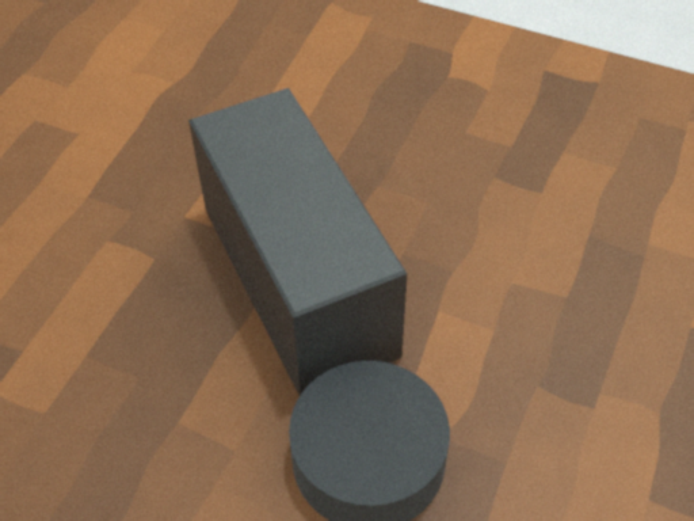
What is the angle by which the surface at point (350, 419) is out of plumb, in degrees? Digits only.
90

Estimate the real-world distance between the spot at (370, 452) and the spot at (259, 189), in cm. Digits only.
10

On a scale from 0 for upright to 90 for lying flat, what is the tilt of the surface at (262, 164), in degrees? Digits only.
90

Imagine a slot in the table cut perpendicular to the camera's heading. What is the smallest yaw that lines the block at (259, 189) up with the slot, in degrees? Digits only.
65

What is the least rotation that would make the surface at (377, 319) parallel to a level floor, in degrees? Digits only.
90

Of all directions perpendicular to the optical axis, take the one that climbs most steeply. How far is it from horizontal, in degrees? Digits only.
38

